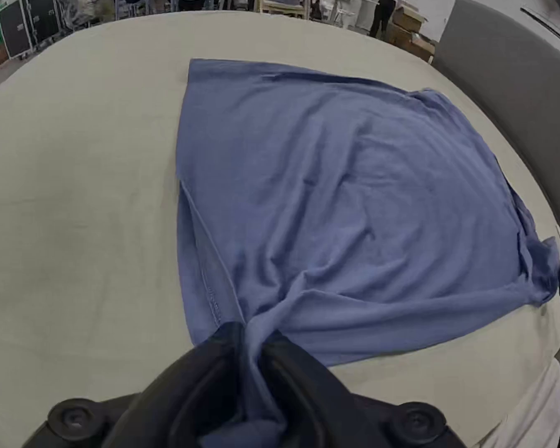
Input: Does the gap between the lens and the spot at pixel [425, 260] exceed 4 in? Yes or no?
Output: Yes.
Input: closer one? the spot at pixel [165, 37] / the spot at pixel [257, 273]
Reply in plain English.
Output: The spot at pixel [257, 273] is closer.
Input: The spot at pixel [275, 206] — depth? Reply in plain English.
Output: Around 8.7 in.
